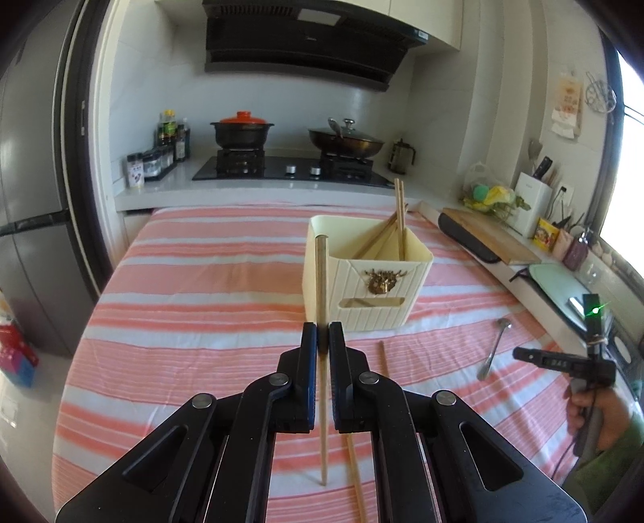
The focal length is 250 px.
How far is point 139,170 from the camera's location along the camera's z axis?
57.9 cm

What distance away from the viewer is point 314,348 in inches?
3.97

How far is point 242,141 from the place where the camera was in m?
0.793

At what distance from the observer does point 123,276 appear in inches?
14.12

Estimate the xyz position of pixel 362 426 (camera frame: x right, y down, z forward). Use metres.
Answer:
(0.014, 0.051, 0.067)

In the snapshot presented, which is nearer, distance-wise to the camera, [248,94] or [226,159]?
[226,159]

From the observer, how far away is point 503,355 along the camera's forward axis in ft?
1.076

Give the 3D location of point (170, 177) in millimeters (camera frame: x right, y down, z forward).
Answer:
(-519, -310, 713)

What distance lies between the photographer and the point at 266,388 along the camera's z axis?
0.074 metres

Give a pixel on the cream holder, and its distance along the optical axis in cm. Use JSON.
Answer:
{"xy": [374, 290], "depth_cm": 30.7}

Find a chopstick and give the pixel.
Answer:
(321, 290)

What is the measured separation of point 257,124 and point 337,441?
3.020 ft

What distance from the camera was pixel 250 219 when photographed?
607mm

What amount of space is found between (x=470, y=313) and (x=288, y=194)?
56.6cm

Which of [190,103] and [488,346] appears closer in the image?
[488,346]

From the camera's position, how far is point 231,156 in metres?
0.822

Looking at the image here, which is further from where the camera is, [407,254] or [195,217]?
[195,217]

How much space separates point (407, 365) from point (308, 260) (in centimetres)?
20.5

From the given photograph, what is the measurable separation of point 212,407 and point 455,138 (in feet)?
3.842
